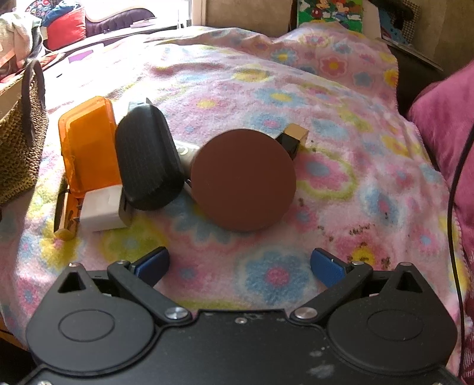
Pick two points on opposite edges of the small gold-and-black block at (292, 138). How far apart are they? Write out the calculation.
True span ≈ 2.0 cm
Endpoints: (283, 130), (300, 145)
Apparent span = √((300 − 283)² + (145 − 130)²) = 23 px
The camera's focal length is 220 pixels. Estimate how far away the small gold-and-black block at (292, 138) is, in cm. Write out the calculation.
Depth = focal length × true span ÷ apparent span = 220 × 2.0 ÷ 23 = 19.1 cm
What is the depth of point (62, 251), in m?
0.13
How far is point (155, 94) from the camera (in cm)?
27.2
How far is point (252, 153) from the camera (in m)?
0.15
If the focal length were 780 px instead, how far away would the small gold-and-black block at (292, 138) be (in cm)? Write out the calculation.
Depth = focal length × true span ÷ apparent span = 780 × 2.0 ÷ 23 = 67.8 cm
